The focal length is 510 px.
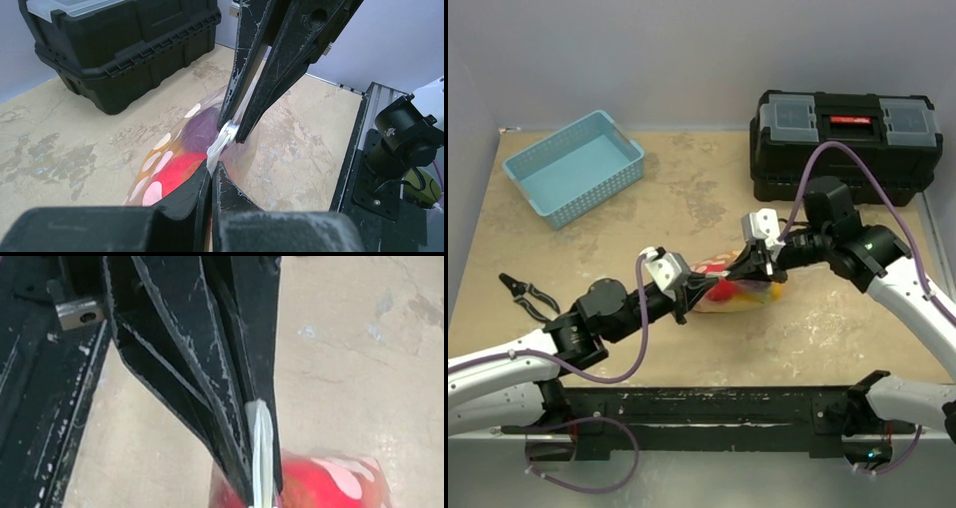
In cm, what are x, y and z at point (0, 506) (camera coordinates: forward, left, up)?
(39.4, 16.6, -9.4)

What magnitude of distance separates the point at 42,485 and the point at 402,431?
12.21 inches

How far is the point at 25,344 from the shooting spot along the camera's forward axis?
0.461 meters

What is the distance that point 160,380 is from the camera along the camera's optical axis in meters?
0.186

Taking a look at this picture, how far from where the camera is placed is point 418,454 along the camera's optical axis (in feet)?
1.442

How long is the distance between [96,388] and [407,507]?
0.287 m

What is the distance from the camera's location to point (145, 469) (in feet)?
1.375

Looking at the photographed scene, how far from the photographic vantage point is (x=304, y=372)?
0.474m

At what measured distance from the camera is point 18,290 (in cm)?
48.2

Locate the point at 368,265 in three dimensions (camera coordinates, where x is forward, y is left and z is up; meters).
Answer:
(0.544, -0.161, 0.126)

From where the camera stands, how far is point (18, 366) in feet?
1.478

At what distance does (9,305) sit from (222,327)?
15.01 inches

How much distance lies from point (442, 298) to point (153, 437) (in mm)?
339

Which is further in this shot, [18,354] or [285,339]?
[285,339]

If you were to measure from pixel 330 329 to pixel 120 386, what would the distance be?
20.9 cm

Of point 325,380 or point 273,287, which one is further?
point 325,380

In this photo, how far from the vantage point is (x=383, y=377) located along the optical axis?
47.7cm

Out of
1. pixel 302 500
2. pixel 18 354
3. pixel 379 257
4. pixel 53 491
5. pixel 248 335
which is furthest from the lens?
pixel 379 257

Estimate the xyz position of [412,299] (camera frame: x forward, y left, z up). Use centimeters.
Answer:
(52.6, -20.3, 8.8)

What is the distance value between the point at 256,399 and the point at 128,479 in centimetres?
28.2

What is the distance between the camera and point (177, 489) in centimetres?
41.3

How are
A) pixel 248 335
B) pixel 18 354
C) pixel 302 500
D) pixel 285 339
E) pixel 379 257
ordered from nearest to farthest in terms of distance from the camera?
1. pixel 248 335
2. pixel 302 500
3. pixel 18 354
4. pixel 285 339
5. pixel 379 257
